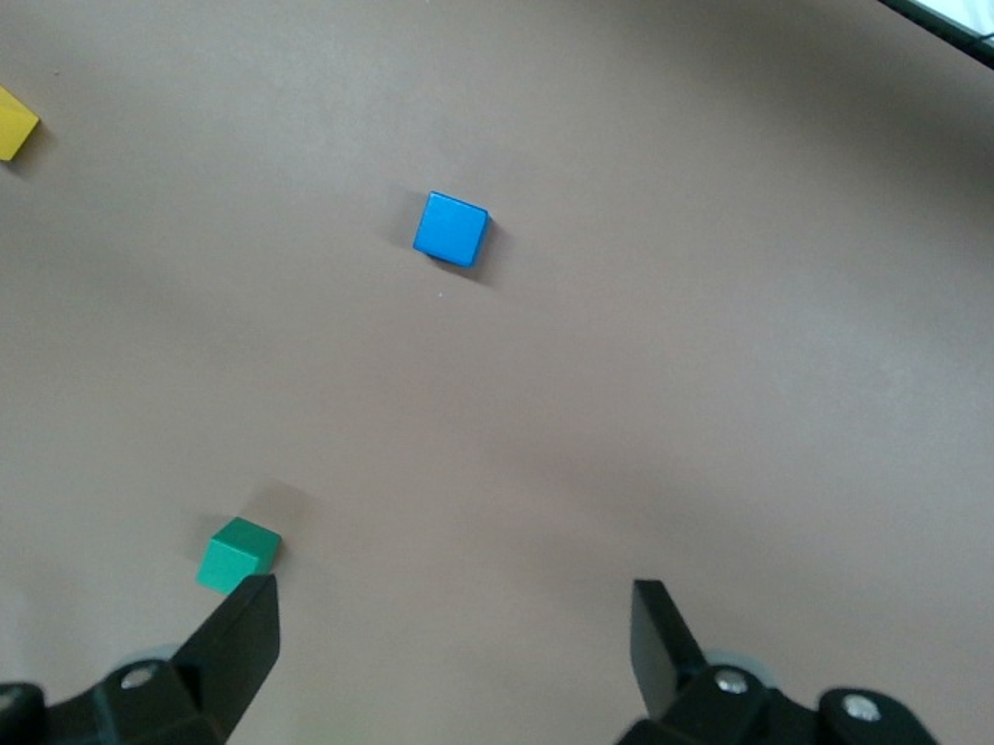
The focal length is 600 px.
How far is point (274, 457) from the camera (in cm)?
57.9
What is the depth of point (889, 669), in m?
0.593
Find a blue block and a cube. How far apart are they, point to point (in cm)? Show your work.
Blue block: pixel (454, 225), depth ≈ 49.0 cm
Cube: pixel (243, 547), depth ≈ 53.8 cm
Difference in the image plane ≈ 33.8 cm
Depth difference = 53.8 - 49.0 = 4.8 cm
Straight-line distance = √(difference in the image plane² + depth difference²) = √(33.8² + 4.8²) = 34.1 cm
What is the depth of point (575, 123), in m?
0.518
